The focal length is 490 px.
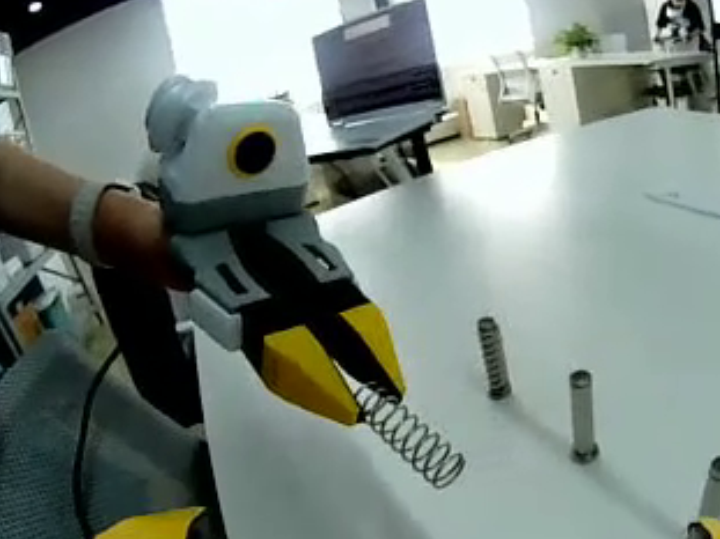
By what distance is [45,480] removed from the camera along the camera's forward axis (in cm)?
22.9

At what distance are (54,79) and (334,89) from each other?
3627 mm

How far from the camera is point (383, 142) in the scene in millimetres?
834

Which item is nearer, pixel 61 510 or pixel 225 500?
pixel 61 510

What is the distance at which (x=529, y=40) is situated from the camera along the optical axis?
4131 millimetres

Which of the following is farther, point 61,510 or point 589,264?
point 589,264

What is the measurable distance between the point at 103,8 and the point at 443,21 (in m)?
3.011

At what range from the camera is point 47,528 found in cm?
20.2

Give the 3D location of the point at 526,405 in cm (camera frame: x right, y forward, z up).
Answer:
(10.9, 30.1, -9.1)

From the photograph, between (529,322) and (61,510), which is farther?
(529,322)

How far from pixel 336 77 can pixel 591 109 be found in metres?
2.931

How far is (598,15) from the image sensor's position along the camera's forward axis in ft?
13.377

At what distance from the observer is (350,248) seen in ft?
2.214

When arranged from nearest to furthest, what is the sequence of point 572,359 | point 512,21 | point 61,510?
point 61,510 < point 572,359 < point 512,21

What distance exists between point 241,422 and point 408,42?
0.836 metres

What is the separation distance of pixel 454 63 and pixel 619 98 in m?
1.517

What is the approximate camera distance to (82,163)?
3631mm

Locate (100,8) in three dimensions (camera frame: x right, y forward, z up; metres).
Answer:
(-2.282, 3.316, 2.198)

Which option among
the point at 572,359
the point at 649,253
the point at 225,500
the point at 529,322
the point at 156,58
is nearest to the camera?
the point at 225,500

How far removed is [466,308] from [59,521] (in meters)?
0.370

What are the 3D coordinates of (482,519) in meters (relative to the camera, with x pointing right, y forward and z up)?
(0.062, 0.232, -0.134)

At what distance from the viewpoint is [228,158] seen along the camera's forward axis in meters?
0.230

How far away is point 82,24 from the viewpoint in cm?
331.4
